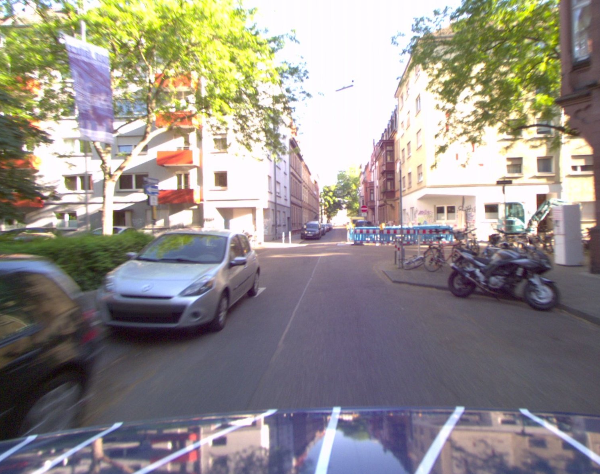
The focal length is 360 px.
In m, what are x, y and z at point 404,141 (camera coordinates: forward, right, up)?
(34.16, 10.27, 9.34)

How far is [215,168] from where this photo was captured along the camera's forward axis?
27.6 metres

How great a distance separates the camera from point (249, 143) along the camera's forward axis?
2252cm

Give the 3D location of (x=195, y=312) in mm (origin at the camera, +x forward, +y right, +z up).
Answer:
(4953, -1329, -973)

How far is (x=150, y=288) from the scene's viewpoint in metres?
5.17

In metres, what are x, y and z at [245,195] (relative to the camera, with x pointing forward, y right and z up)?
(27.39, -3.80, 3.08)

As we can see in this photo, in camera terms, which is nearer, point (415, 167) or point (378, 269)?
point (378, 269)

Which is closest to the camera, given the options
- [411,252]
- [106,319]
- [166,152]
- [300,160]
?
[106,319]

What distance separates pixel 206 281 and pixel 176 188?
2287cm

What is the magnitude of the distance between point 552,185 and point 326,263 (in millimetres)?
19286

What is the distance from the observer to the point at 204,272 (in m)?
5.84

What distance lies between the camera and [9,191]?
11.0 m

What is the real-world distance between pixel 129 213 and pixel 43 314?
27687mm

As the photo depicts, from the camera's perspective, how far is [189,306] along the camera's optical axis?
17.0 feet

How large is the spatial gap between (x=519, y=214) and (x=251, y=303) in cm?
2040

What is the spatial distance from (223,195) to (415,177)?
15.4m

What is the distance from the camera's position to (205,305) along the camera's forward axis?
5171 millimetres

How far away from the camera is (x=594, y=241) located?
314 inches

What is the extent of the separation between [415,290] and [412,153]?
24365mm

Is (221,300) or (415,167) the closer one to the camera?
(221,300)

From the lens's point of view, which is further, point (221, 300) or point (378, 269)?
point (378, 269)

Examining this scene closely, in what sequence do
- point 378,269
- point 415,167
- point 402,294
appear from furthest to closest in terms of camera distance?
1. point 415,167
2. point 378,269
3. point 402,294

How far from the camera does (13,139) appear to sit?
8.69 metres
